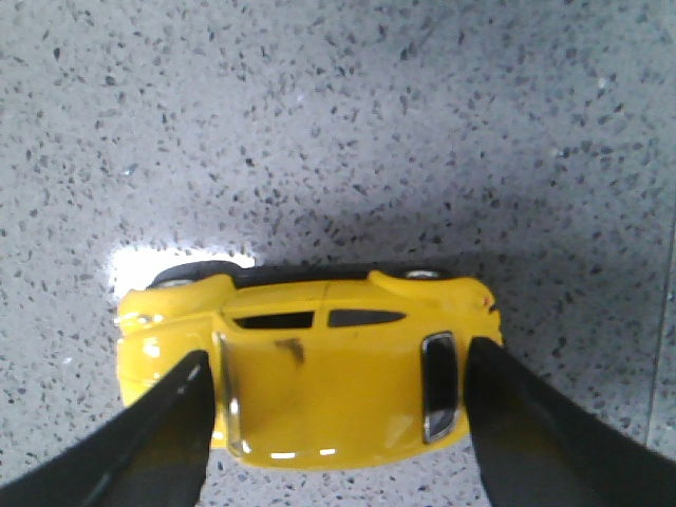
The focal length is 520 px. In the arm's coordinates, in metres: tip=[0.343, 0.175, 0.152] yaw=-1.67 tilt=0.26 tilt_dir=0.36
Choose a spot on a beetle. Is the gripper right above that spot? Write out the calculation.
Beetle: at (329, 370)
Where the gripper would land: (348, 384)
Error right in the image ≈ -0.004 m
Error up in the image ≈ 0.004 m
Image right, in the arm's axes = (cos(yaw), sin(yaw)) = (cos(-1.67), sin(-1.67)) = (-0.099, -0.995)
Image up, in the arm's axes = (-sin(yaw), cos(yaw)) = (0.995, -0.099)
Move = error right × image right + error up × image up = -0.004 × (-0.099, -0.995) + 0.004 × (0.995, -0.099) = (0.004, 0.004) m
Target = tip + move = (0.343, 0.175) + (0.004, 0.004) = (0.347, 0.179) m
Distance to move = √(0.004² + 0.004²) = 0.006 m
Lined up (within 0.02 m)? 0.006 < 0.02, so yes
